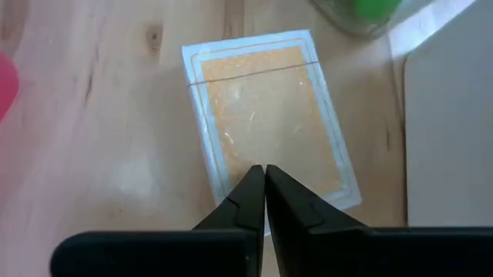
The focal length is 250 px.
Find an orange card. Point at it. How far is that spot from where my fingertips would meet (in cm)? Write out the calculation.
Where the fingertips would meet: at (269, 179), depth ≈ 10.9 cm
Orange card: at (265, 115), depth ≈ 11.7 cm
Ahead = object depth − fingertip depth = 11.7 − 10.9 = 0.8 cm
Right of the fingertips ≈ -0.1 cm
Down from the fingertips ≈ -2.8 cm
Straight-line distance = √(ahead² + right² + down²) = √(0.8² + (-0.1)² + (-2.8)²) = 2.9 cm
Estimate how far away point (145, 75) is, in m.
0.130
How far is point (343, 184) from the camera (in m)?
0.120
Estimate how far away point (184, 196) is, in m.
0.124
